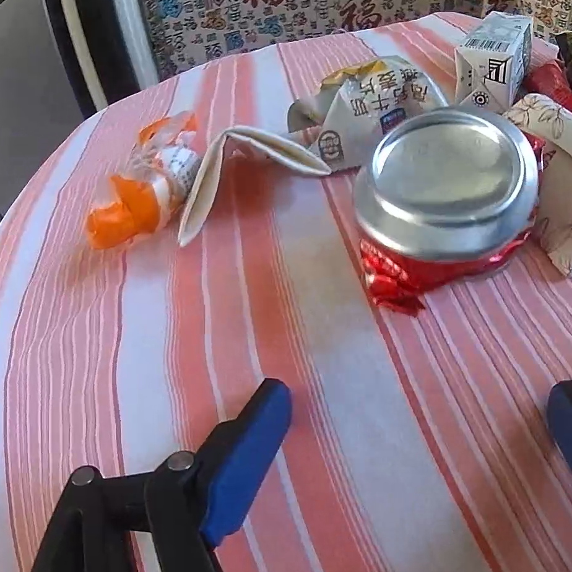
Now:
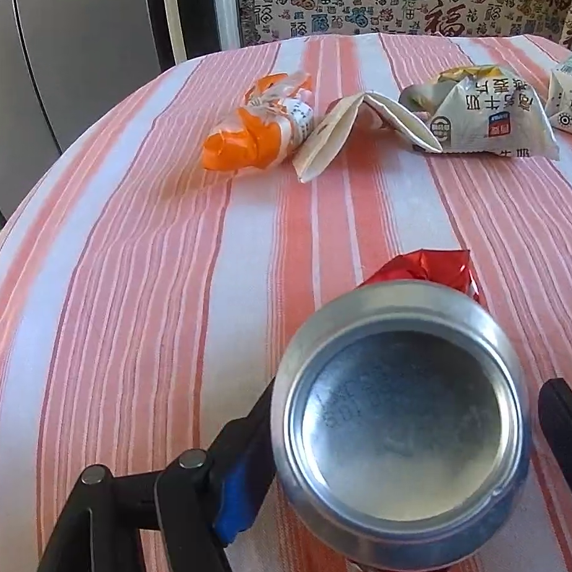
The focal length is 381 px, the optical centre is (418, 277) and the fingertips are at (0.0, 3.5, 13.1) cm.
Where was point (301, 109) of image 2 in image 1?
[179, 158]
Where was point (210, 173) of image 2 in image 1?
[102, 250]
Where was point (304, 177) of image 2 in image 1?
[183, 238]
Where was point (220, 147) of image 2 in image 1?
[95, 227]
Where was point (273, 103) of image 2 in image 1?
[151, 158]
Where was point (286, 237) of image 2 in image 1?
[178, 306]
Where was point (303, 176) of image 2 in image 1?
[181, 237]
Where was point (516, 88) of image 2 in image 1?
[405, 79]
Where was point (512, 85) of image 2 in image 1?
[400, 76]
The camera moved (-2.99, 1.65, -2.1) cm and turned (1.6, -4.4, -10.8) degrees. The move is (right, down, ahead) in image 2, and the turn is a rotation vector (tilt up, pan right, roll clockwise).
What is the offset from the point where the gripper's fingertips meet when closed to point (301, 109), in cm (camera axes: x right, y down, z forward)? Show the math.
Match in image 1: (179, 158)
Lens distortion: too large to triangulate
Depth by eye ≈ 18.8 cm
Right of the camera ≈ -6.4 cm
Down from the camera ≈ -9.3 cm
Offset = (right, down, depth) − fingertips = (-6.4, -9.3, 18.8) − (0.0, 3.5, 13.1) = (-6.4, -12.8, 5.7) cm
Would closing now pinch that exact spot? no
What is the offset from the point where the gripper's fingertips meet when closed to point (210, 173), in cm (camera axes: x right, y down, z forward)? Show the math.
Match in image 1: (102, 250)
Lens distortion: too large to triangulate
Depth by eye ≈ 18.7 cm
Right of the camera ≈ -11.8 cm
Down from the camera ≈ -5.9 cm
Offset = (right, down, depth) − fingertips = (-11.8, -5.9, 18.7) − (0.0, 3.5, 13.1) = (-11.8, -9.4, 5.6) cm
Would closing now pinch that exact spot? no
